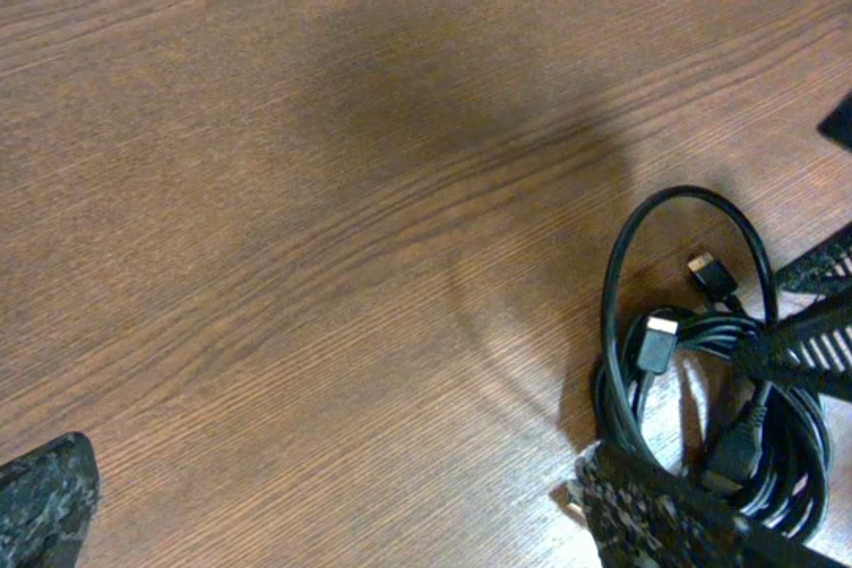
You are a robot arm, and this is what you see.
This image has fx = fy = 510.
Operator: Please report the left/right offset of the small plug at column 657, row 349 from the gripper. Measure in centimetres. Just the number. Use signs: + is right.
Robot: +15.0
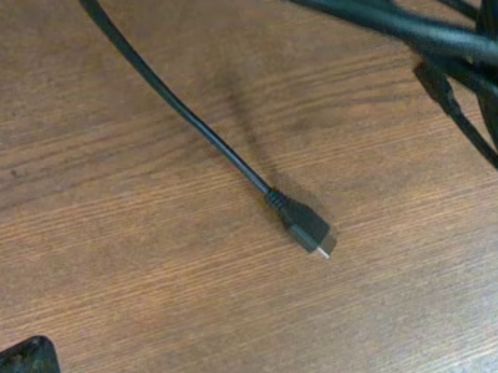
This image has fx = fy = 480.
Operator: Please report the left/right offset of the small plug at column 305, row 226 from the gripper. Measure in centimetres. Just the number. Positive means right.
Robot: +0.5
